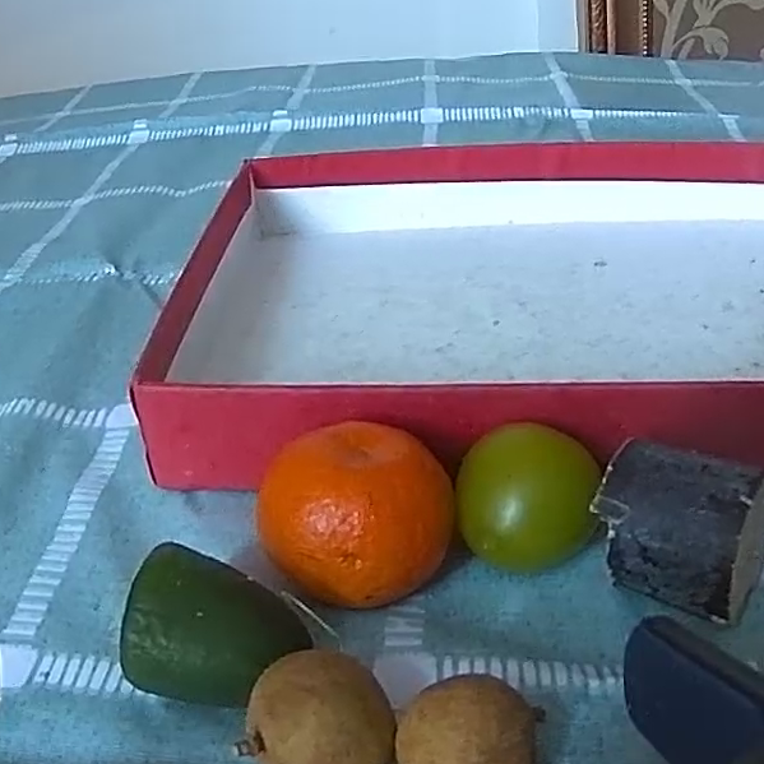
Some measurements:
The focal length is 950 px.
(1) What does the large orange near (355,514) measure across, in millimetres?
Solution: About 43 mm across.
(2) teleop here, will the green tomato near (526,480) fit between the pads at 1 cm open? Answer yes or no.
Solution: no
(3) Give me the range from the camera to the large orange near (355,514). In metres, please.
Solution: 0.197 m, roughly.
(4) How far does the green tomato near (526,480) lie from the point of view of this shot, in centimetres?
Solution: I'd estimate 20.3 cm.
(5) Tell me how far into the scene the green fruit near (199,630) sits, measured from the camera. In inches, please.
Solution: Approximately 7.0 in.
